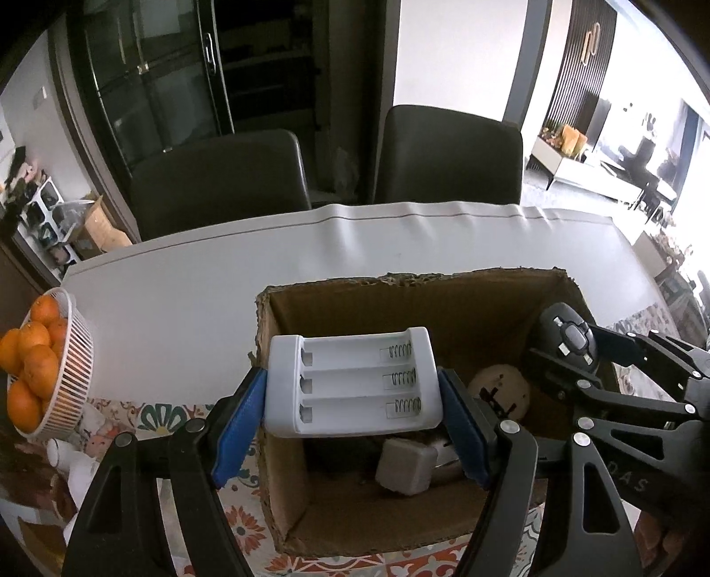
Tell me the distance from the camera to the white battery charger at [353, 381]. [cm]
Answer:
11.7
Report the depth value at the surface at [508, 139]. [cm]
Answer:
50.6
What distance is there between the white cube adapter at [406, 464] and the white battery charger at [353, 381]? [cm]
Answer:
12.2
the depth at the white table at [199, 284]? [cm]
Answer:
34.5
